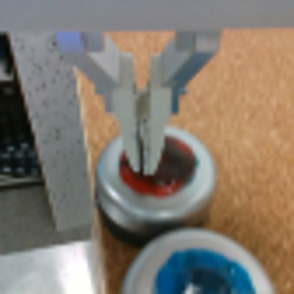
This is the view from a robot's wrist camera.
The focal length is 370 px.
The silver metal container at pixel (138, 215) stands 4cm high.
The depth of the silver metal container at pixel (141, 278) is 16cm.
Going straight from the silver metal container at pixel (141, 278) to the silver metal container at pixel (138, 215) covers 4cm.
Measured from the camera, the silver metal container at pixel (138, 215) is 19cm away.
